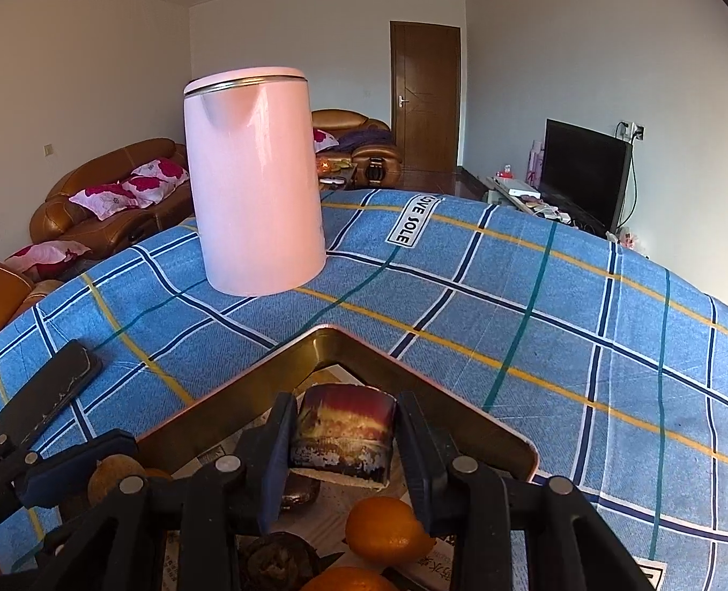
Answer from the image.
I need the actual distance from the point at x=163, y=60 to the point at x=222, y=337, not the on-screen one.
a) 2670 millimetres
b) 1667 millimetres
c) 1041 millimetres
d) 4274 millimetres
d
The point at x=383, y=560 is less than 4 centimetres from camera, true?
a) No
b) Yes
a
